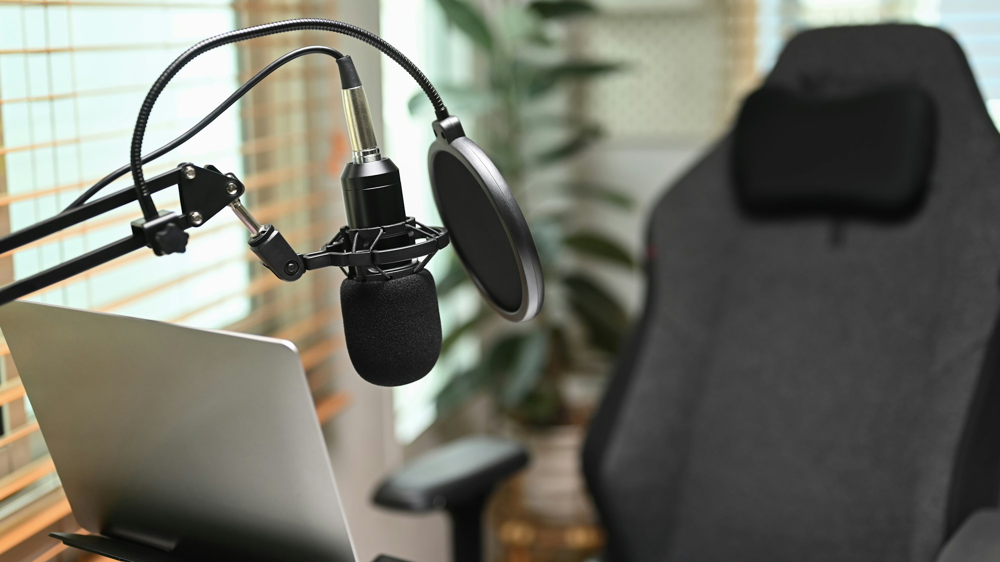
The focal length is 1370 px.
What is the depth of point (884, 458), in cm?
166.5
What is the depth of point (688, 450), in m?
1.791
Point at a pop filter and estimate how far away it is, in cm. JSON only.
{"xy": [485, 224], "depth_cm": 99.9}
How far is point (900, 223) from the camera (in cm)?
170.4
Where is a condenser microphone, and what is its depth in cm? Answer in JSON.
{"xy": [385, 288], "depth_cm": 95.2}
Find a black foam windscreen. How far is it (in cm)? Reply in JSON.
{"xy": [392, 327], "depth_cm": 95.9}
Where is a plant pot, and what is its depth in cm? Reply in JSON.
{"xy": [555, 476], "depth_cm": 254.5}
